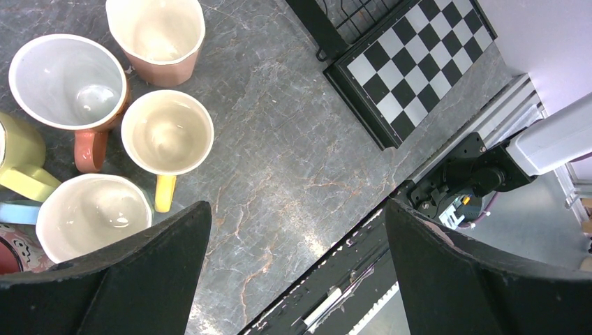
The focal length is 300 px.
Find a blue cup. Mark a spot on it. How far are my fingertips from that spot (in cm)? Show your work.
Where the fingertips would meet: at (296, 206), depth ≈ 14.9 cm
Blue cup: at (19, 212), depth ≈ 23.9 cm
Ahead = object depth - fingertip depth = 23.9 - 14.9 = 9.0 cm
Right of the fingertips ≈ -22.3 cm
Down from the fingertips ≈ 1.7 cm
Straight-line distance = √(ahead² + right² + down²) = √(9.0² + (-22.3)² + 1.7²) = 24.1 cm
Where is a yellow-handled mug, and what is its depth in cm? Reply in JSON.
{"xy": [25, 178], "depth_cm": 24.2}
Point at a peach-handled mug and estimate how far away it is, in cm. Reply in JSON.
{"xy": [66, 76], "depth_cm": 29.7}
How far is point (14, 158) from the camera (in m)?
0.242
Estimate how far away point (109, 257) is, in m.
0.081
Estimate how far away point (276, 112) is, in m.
0.427
